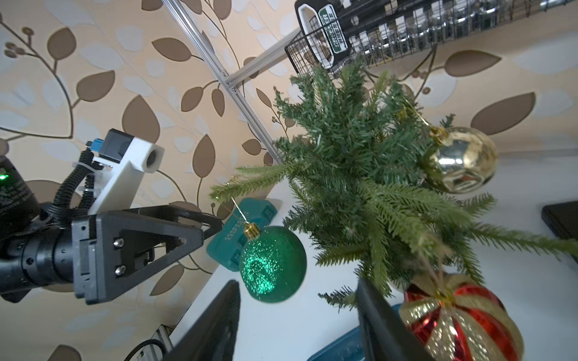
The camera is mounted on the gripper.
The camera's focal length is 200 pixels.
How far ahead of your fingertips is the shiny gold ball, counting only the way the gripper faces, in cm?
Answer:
roughly 9.5 cm
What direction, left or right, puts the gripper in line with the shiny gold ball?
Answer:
right
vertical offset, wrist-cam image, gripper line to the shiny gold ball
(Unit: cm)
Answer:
up 2.3 cm
